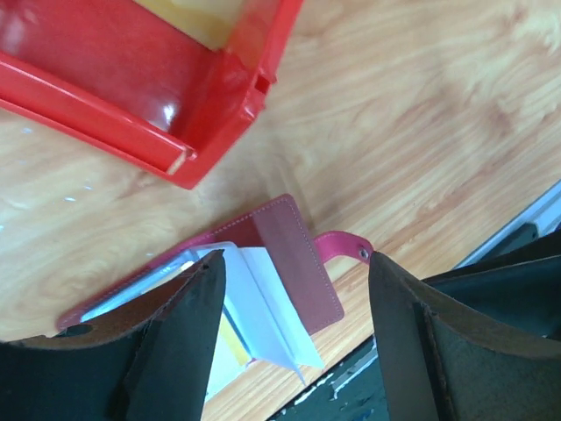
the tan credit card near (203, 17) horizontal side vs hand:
left
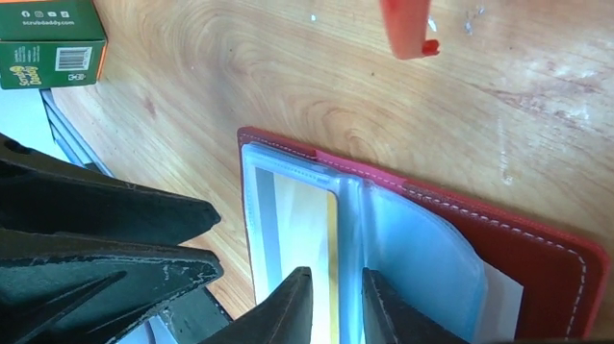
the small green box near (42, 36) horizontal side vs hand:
left
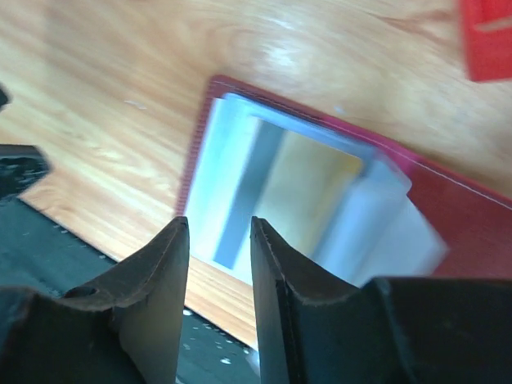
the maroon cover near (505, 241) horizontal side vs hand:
right
